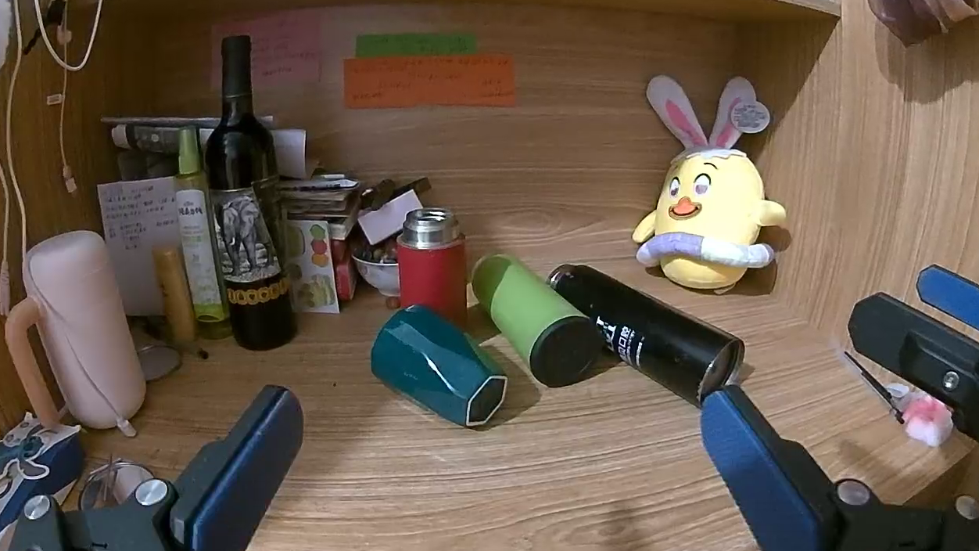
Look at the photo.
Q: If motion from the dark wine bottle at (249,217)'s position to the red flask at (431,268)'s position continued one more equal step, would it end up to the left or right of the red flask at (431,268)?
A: right
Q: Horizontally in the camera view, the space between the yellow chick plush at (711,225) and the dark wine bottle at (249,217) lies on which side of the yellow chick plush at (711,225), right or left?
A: left
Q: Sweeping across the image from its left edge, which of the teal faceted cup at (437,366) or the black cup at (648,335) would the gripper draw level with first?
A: the teal faceted cup
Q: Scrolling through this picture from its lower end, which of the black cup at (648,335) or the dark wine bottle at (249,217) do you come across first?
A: the black cup
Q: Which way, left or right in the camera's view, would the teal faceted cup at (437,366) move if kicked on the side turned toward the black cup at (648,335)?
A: left
